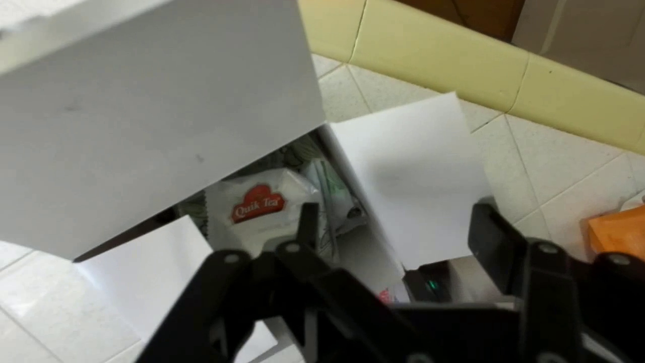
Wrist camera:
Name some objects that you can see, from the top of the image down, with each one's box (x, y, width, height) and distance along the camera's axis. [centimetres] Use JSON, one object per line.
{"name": "white cardboard box", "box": [0, 0, 490, 338], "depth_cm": 11.3}
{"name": "orange packet", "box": [588, 205, 57, 56], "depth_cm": 34.7}

